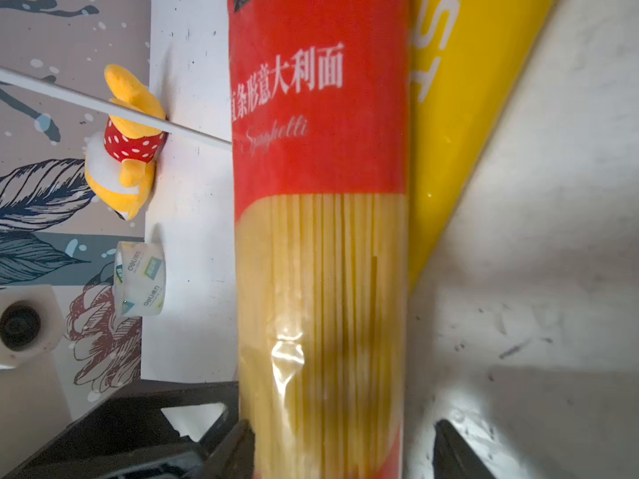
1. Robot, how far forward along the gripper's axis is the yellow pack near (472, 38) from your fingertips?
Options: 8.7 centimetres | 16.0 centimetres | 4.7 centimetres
4.7 centimetres
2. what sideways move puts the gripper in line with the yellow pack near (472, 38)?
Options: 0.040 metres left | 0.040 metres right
0.040 metres right
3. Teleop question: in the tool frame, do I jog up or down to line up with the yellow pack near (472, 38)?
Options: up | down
up
